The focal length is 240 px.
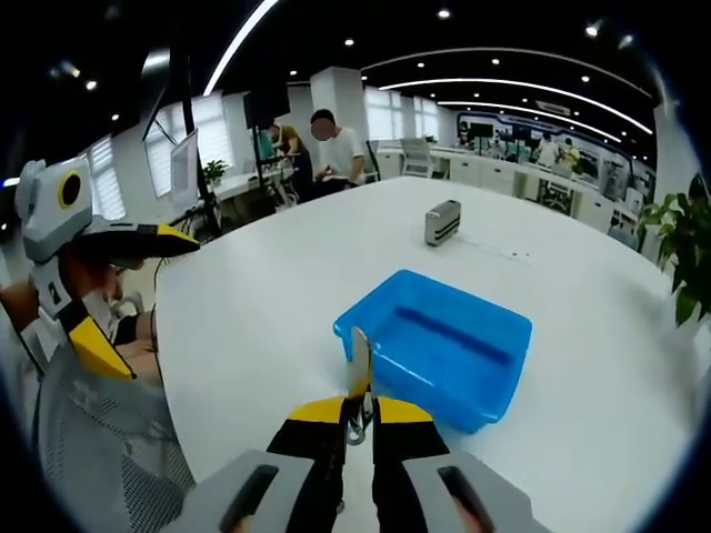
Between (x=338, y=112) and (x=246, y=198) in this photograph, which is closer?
(x=246, y=198)

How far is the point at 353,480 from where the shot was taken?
0.140 meters

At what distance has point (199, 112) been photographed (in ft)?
8.211

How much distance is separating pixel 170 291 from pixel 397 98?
220.78 inches

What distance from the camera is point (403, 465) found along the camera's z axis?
5.0 centimetres

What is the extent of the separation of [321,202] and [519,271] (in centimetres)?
64.2

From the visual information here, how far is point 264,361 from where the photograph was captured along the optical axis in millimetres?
248

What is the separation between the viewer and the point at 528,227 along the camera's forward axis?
510 millimetres

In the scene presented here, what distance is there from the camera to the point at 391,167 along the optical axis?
2.755 metres

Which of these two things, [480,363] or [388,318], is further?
[388,318]

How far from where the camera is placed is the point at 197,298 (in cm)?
36.5

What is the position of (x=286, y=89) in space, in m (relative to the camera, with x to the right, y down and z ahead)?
(-0.551, -1.460, 1.270)

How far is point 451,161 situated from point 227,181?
2679mm

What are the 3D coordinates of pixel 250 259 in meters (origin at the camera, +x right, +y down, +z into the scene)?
(-0.233, -0.049, 0.467)

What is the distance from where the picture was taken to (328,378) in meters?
0.228

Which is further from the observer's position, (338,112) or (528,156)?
(528,156)

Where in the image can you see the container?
(439, 344)

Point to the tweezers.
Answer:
(358,362)

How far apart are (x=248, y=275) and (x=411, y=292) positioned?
304 millimetres
